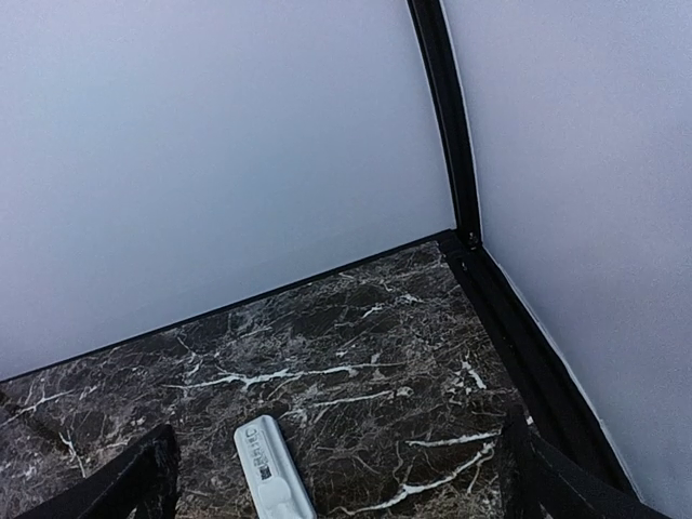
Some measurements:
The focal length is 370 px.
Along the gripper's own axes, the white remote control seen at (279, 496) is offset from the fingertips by 51mm left, 221mm down and 100mm forward.
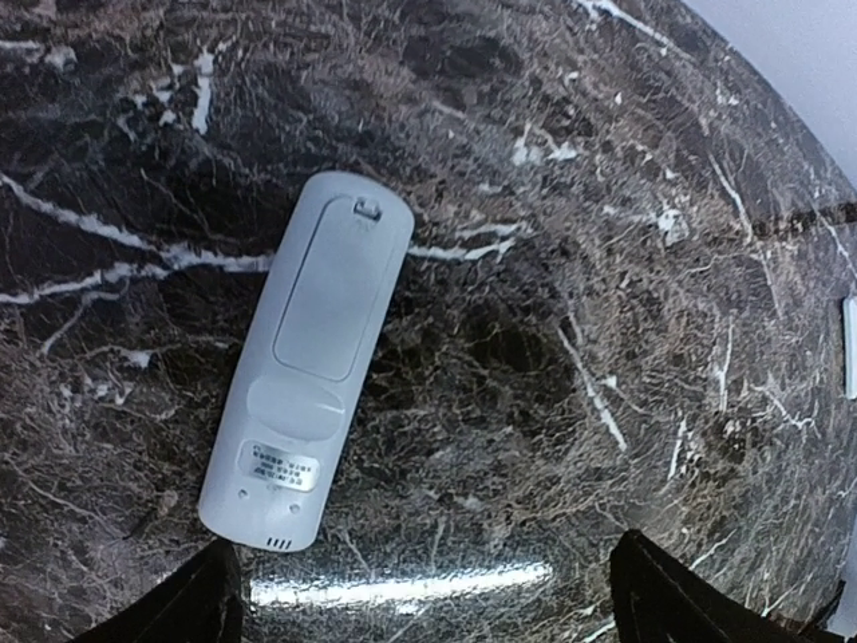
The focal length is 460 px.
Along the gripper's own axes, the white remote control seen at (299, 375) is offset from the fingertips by 42mm left, 11mm up and 65mm forward.
